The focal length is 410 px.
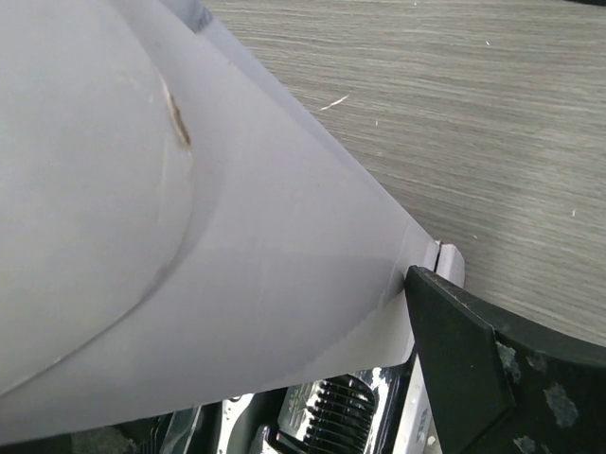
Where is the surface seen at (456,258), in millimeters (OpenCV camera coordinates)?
(75, 15, 201)

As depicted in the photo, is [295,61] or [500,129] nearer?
[500,129]

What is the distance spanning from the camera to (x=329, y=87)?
32.7 cm

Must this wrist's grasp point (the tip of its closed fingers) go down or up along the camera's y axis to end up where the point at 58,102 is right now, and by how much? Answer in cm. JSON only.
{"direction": "up", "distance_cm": 3.2}

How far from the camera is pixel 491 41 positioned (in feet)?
0.90

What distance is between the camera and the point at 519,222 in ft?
0.78

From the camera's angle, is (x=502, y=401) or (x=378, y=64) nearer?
(x=502, y=401)

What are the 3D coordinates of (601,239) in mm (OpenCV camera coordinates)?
(158, 7, 217)

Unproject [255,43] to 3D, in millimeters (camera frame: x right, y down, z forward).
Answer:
(-45, -172, 380)

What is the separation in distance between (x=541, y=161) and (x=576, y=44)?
7.7 centimetres

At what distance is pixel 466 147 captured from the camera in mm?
264

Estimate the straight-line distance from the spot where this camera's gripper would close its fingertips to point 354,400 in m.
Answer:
0.09

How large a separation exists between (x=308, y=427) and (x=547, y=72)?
0.25 meters

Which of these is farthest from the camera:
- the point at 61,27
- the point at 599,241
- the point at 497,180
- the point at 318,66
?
the point at 318,66

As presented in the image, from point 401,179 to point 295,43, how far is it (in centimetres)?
16.7

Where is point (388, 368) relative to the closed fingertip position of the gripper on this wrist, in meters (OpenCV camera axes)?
(0.046, 0.051, 0.047)

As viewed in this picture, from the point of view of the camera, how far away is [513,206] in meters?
0.24

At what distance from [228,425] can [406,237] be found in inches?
6.30

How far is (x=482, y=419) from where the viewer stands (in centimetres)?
8.9

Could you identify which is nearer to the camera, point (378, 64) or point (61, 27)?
point (61, 27)

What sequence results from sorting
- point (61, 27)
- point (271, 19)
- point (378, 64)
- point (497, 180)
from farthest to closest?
1. point (271, 19)
2. point (378, 64)
3. point (497, 180)
4. point (61, 27)

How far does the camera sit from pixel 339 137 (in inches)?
12.20

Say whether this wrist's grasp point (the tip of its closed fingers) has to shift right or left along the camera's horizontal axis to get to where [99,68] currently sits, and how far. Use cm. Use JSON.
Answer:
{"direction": "left", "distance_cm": 2.1}

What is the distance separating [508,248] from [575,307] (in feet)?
0.15

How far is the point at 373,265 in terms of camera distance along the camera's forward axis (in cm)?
13.5

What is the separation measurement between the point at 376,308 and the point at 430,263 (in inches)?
1.99

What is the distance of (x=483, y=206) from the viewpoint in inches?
9.82
